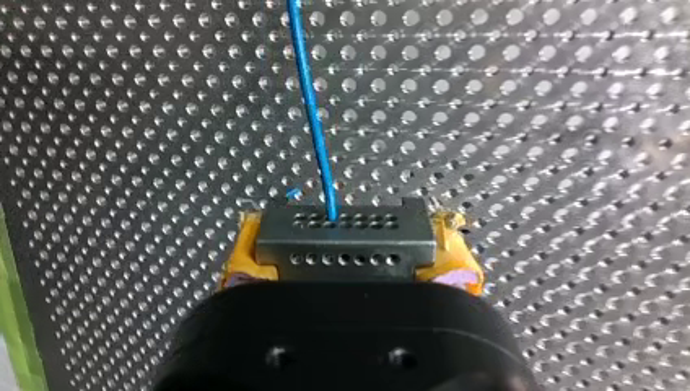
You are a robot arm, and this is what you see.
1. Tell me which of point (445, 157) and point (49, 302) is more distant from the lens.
Point (49, 302).
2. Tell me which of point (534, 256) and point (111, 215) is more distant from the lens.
Point (111, 215).
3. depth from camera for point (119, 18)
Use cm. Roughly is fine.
Around 35 cm.
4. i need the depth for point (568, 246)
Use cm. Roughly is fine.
Around 33 cm.
